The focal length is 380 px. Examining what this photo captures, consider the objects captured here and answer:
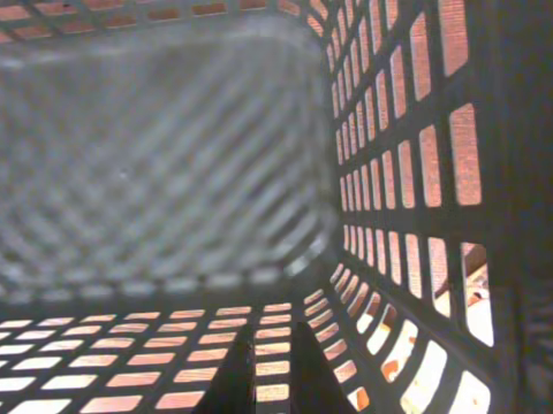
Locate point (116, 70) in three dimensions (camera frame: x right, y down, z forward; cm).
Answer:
(-13.7, -11.7, 31.9)

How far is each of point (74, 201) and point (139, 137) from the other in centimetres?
8.1

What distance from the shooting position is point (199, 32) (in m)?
0.313

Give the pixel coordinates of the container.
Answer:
(410, 173)

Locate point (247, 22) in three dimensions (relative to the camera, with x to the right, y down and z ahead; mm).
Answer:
(-24, -153, 307)

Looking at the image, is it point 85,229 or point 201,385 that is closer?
point 201,385

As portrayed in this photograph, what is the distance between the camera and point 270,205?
1.011 feet

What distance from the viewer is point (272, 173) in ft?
1.011

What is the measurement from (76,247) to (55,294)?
45mm

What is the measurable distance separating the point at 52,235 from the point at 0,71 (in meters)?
0.151

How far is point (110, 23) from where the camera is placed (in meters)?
0.303

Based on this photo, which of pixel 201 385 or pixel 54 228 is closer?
pixel 201 385

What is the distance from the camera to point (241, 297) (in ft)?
1.015

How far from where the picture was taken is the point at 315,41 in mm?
301

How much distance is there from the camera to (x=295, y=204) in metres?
0.306

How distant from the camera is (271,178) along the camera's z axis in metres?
0.308

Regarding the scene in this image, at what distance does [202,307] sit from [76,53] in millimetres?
244
